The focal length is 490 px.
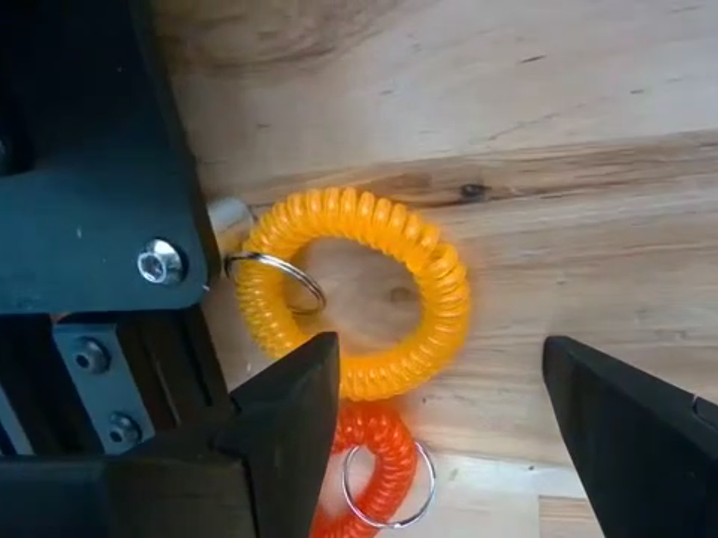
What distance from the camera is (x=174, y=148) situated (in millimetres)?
93

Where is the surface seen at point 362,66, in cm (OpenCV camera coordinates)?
(0.1, -3.8, 9.0)

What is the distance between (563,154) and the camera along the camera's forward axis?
0.279ft

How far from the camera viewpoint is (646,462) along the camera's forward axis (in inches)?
2.61

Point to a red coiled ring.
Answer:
(371,464)

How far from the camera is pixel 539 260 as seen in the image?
94 millimetres

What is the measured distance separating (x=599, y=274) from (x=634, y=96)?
3.3 cm

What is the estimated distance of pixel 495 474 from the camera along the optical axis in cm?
11.7

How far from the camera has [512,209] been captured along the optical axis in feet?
0.300

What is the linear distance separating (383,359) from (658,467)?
0.191 feet

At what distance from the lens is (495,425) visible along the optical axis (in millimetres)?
111

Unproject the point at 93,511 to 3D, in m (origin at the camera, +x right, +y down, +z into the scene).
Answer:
(-0.020, 0.018, 0.037)

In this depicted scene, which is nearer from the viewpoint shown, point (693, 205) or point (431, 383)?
point (693, 205)

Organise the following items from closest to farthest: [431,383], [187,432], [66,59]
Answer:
[187,432] → [66,59] → [431,383]

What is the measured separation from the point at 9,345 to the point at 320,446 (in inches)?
3.86

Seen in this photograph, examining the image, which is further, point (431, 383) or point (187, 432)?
point (431, 383)

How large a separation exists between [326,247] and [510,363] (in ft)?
0.158

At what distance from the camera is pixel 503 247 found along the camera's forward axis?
95mm

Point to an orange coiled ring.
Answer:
[355,292]
